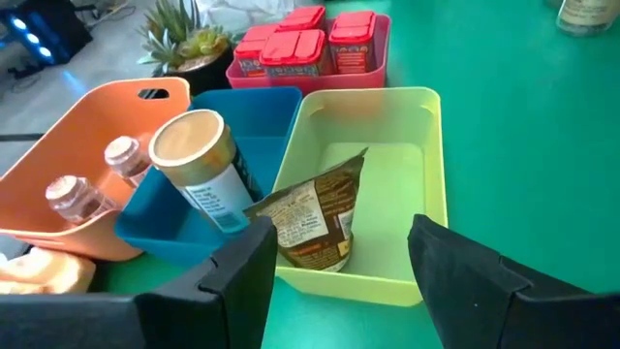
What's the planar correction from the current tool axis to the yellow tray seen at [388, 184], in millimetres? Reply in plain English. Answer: In the gripper frame, pointing the fingers straight at the yellow tray seen at [388, 184] calls for a shift of 67 mm to the right and 61 mm down.
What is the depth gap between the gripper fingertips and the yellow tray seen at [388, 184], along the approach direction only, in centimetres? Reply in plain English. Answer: Moving straight along its axis, the tool tip reaches the level of the yellow tray seen at [388, 184] after 20.5 cm.
